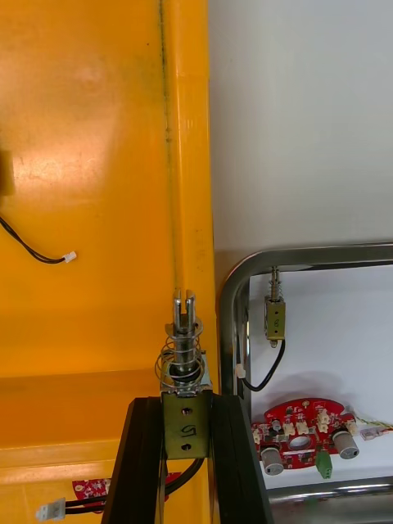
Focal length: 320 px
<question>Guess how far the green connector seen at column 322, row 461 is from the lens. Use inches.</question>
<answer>11.0 inches</answer>
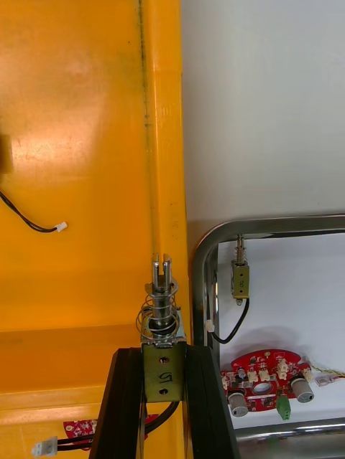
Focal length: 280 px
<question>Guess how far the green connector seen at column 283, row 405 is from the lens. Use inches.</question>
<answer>11.0 inches</answer>
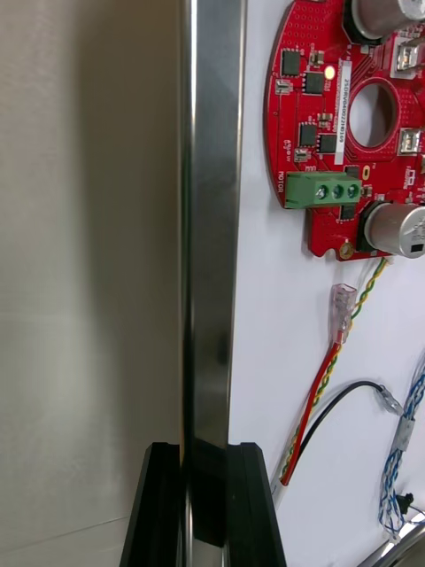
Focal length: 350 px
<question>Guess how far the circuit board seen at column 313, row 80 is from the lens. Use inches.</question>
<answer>4.9 inches</answer>
